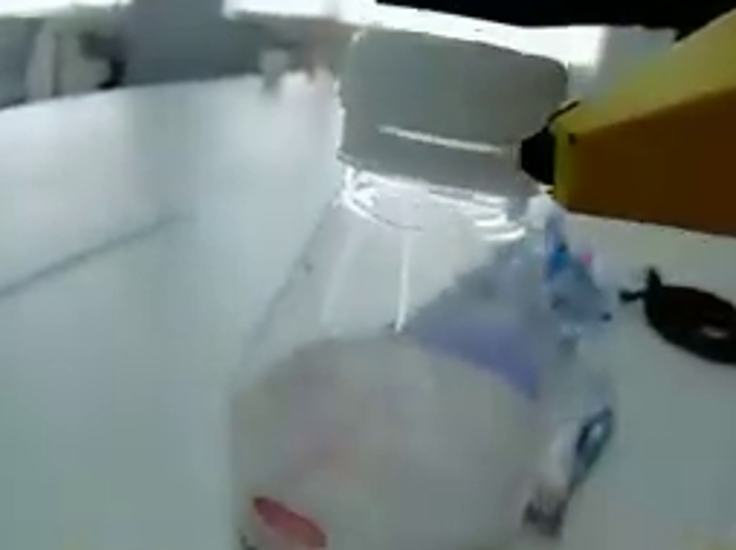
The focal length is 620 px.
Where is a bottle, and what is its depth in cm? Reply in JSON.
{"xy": [389, 389], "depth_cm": 8.3}
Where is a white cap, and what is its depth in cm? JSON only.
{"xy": [441, 111], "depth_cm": 7.4}
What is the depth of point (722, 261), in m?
0.65
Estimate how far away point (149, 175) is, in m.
0.59
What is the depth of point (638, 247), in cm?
62.7
